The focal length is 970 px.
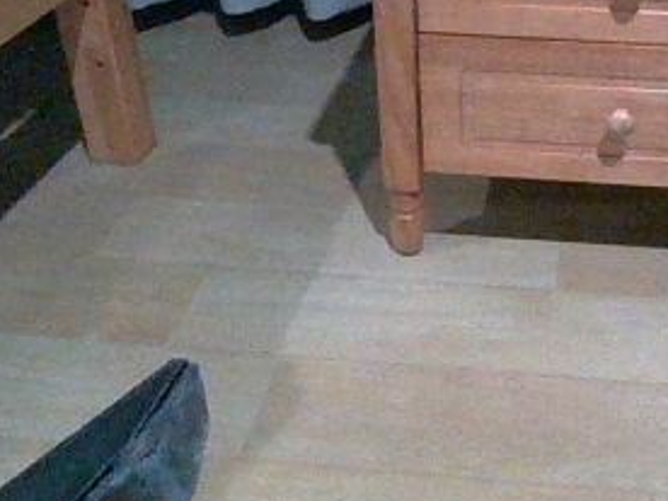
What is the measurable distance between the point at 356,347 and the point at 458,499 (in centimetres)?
19.7

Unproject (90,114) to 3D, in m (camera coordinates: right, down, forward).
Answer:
(-0.268, -0.153, 1.138)

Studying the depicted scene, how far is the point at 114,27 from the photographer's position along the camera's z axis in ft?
3.523

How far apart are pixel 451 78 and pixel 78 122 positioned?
618mm

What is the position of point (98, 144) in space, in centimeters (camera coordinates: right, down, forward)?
(-26.6, -12.4, 116.4)

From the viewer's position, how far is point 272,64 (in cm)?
138.8

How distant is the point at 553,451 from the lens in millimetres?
750

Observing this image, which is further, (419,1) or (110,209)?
(110,209)

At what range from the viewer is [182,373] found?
99mm

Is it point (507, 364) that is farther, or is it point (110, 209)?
point (110, 209)

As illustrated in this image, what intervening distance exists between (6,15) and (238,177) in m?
0.327

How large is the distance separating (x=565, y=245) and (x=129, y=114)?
1.682 feet

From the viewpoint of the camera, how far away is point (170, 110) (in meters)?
1.293

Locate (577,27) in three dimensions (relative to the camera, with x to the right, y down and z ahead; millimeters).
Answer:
(198, -183, 766)

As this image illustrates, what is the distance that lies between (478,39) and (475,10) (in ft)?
0.083

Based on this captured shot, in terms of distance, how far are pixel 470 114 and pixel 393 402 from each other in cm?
25.5

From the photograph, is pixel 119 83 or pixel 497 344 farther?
pixel 119 83

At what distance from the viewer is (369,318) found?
2.970 ft

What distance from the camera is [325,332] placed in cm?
89.5

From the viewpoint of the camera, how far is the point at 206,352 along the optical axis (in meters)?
0.888

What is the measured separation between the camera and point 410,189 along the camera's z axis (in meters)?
0.900
